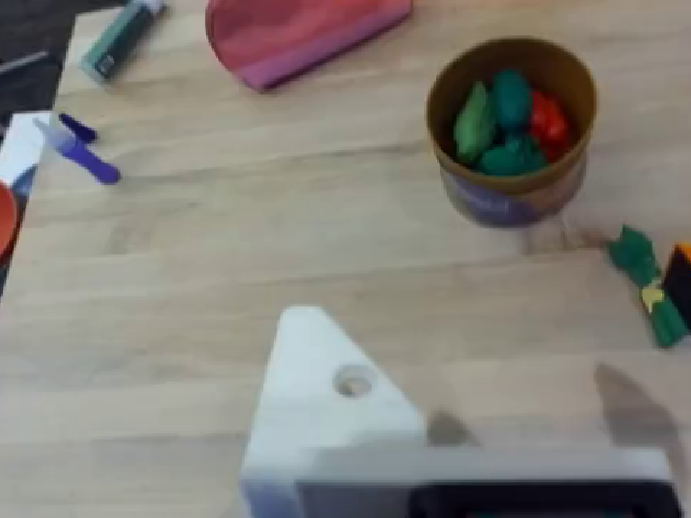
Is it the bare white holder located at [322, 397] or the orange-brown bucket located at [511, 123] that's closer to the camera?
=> the bare white holder
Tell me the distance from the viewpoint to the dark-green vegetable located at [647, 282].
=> about 46.3 centimetres
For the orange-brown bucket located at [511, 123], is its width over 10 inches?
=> no
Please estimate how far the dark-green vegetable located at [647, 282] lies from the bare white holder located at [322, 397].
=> about 39.8 centimetres
